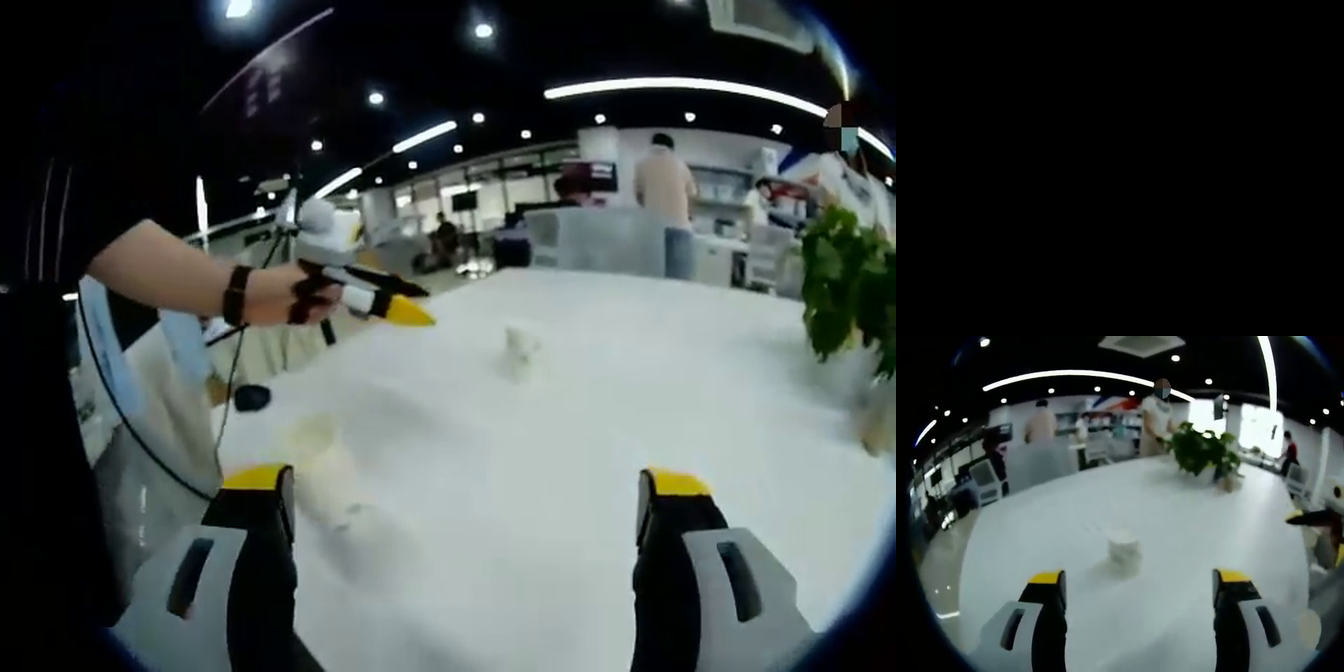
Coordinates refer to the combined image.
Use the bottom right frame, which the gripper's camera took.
### Can you tell if the point at x=1212, y=431 is more than 1 m away from the camera? Write 1 for yes and 0 for no.
0

### So which is further, the potted plant at pixel x=1201, y=451 or the white table at pixel x=1196, y=524?
The potted plant

### Quick one: depth of the point at x=1177, y=460?
0.698 m

### Which one is closer to the lens, the point at x=1159, y=483 or the point at x=1181, y=619, in this image?
The point at x=1181, y=619

### Now determine: the point at x=1209, y=413 or the point at x=1239, y=408, which is farther from the camera?
The point at x=1209, y=413

